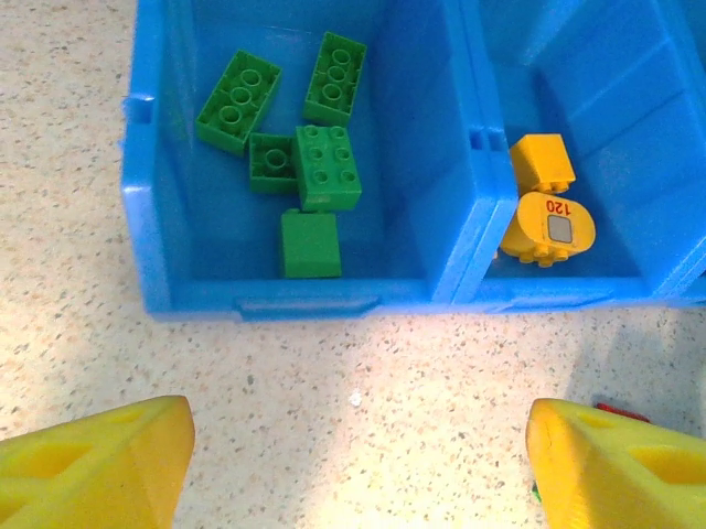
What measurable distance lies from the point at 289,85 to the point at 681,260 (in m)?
0.28

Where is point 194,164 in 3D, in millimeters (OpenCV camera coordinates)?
(-101, -63, 272)

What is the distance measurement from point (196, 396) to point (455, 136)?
0.20m

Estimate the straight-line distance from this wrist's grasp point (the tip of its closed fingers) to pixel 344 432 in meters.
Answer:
0.17

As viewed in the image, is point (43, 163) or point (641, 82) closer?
point (43, 163)

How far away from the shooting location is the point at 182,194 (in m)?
0.23

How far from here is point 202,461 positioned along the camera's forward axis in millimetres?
230

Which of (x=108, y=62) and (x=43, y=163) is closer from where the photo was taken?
(x=43, y=163)

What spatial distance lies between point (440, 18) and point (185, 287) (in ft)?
0.62

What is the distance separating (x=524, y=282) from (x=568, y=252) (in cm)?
7.0

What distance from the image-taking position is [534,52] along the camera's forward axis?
0.35m

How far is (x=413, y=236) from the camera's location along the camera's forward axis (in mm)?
253

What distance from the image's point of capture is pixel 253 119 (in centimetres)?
28.0

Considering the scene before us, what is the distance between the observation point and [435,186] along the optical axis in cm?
22.9

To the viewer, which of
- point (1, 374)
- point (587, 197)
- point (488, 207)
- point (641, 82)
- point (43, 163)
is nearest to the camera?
point (488, 207)

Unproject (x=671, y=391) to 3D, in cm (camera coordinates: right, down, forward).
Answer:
(24.1, 9.7, 32.1)

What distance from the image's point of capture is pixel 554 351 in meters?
0.31

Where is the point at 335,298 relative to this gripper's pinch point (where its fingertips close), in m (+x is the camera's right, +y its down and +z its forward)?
(-0.010, -0.017, 0.124)

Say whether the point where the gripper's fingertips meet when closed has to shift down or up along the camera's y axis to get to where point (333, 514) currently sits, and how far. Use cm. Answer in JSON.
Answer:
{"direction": "down", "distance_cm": 10.6}

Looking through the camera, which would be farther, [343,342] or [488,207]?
[343,342]

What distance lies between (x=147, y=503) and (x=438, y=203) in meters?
0.18

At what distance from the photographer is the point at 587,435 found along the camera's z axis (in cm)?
7.1

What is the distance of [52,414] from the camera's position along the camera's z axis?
8.61 inches

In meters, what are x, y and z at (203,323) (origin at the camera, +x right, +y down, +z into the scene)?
(-0.087, 0.035, 0.251)

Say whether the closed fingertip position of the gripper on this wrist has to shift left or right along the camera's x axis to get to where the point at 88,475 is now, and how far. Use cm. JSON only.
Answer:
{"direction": "left", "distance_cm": 3.9}

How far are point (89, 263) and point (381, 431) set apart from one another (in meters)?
0.20

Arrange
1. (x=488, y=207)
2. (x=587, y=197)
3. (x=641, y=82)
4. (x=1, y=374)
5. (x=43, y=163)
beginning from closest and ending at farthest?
(x=488, y=207), (x=1, y=374), (x=43, y=163), (x=641, y=82), (x=587, y=197)
